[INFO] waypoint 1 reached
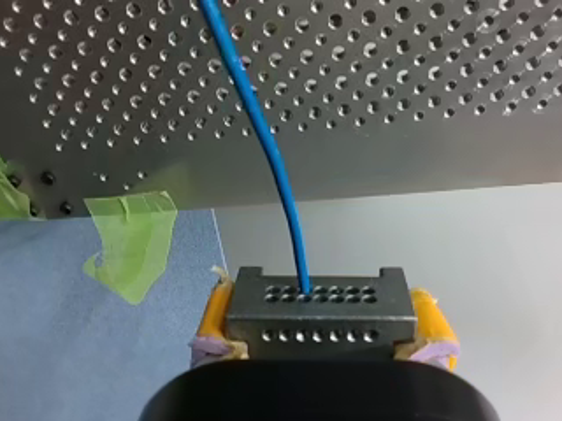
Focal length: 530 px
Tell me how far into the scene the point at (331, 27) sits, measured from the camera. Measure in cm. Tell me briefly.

32.6 cm, roughly.

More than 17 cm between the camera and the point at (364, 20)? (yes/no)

yes

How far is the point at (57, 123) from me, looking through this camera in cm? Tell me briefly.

Roughly 39.0 cm from the viewpoint.

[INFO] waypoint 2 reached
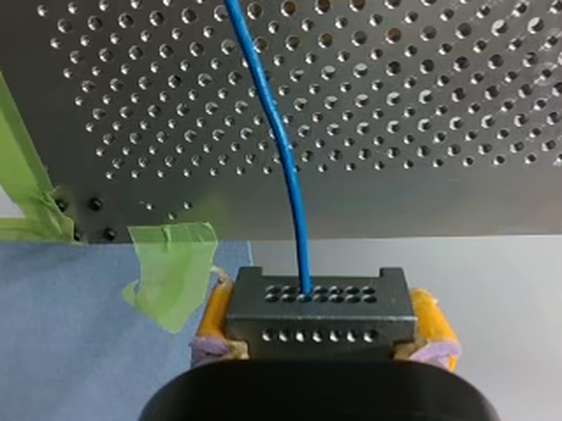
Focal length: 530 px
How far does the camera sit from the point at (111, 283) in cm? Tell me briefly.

Approximately 54.1 cm.

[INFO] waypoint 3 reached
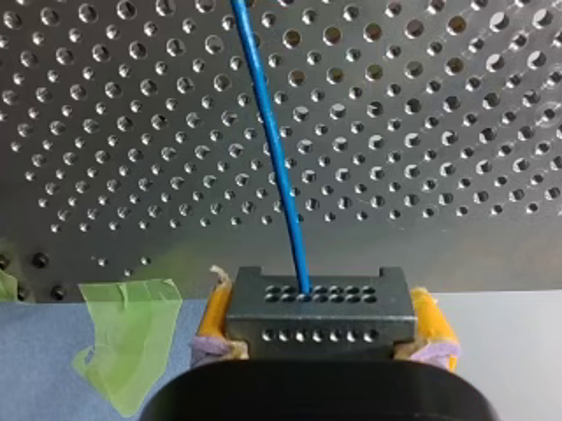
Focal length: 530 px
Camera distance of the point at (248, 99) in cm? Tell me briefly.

29.3 cm from the camera.

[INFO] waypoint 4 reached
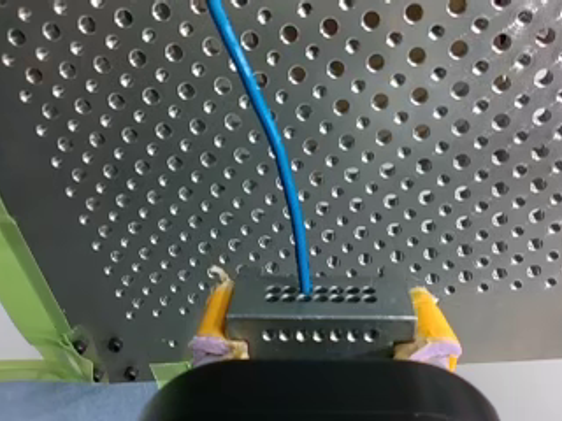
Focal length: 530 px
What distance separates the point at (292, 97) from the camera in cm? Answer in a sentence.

The point at (292, 97) sits about 28.0 cm away.

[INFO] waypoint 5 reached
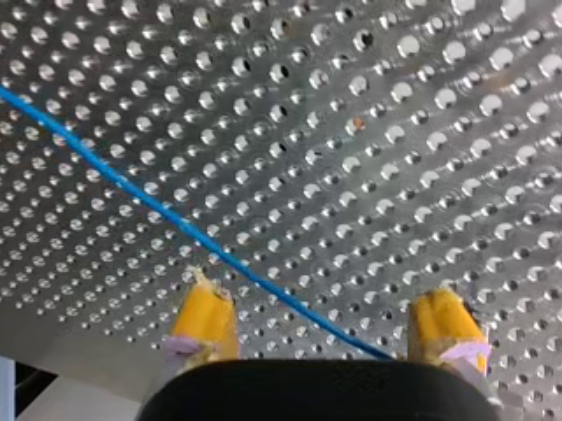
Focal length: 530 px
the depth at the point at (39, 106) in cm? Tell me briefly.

Depth: 32.7 cm.

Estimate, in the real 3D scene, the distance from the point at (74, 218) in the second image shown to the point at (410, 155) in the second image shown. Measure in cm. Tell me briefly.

Around 27.0 cm.

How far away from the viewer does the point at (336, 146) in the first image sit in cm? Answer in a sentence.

It's 38.2 cm away.

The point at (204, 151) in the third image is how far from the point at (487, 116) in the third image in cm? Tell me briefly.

About 16.1 cm, straight-line.

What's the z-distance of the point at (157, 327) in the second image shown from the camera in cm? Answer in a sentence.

Its depth is about 56.3 cm.

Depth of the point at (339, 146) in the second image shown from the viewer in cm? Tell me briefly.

Roughly 36.5 cm from the viewpoint.

